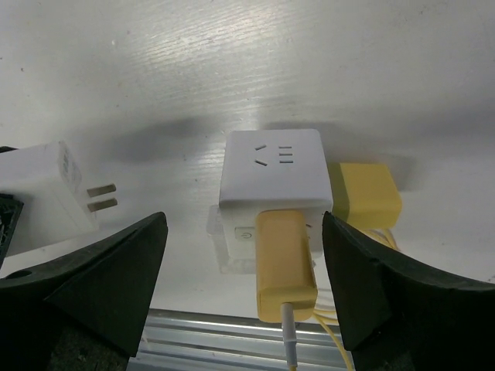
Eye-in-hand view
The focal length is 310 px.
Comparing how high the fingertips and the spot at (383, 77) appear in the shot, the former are lower.
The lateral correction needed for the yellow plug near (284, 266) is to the right.
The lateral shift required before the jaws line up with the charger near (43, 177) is 9.8 centimeters left.
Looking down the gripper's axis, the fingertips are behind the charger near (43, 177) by 1.5 centimeters.
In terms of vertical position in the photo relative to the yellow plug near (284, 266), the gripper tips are further up.
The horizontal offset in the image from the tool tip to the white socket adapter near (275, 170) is 1.7 centimeters right.
